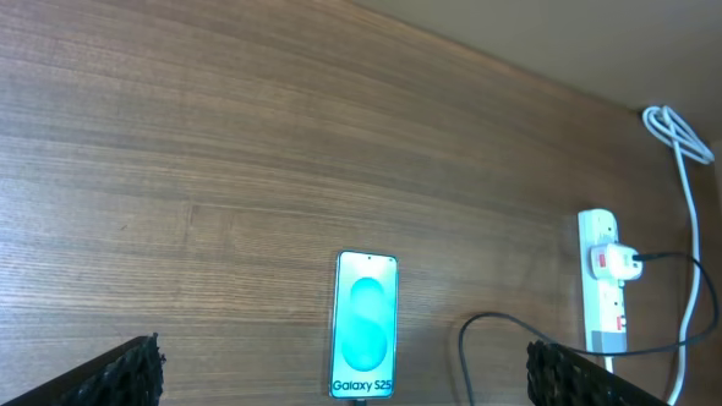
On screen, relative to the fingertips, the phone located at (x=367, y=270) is higher.
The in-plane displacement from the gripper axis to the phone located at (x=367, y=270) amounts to 1.5 centimetres to the right and 16.0 centimetres down.
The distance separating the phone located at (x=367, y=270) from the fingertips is 32.6 centimetres.
